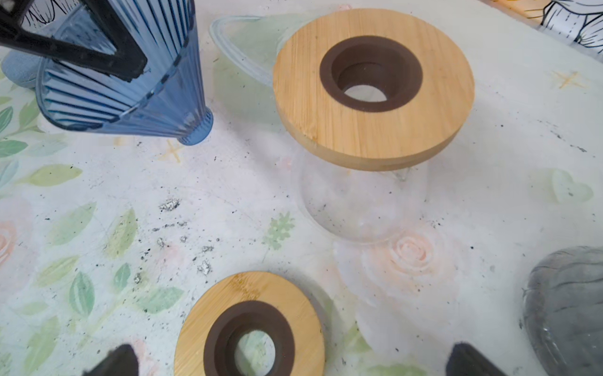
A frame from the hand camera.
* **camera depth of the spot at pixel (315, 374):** 203 millimeters
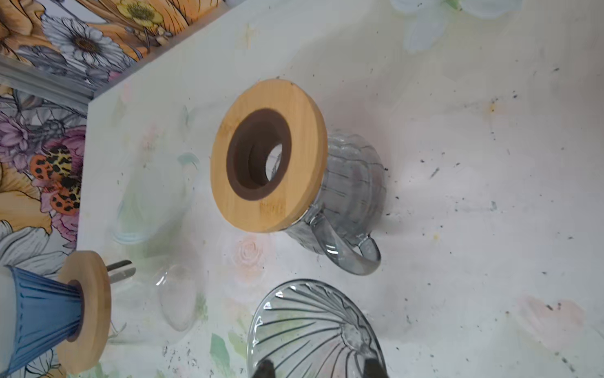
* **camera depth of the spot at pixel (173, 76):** 492 millimeters
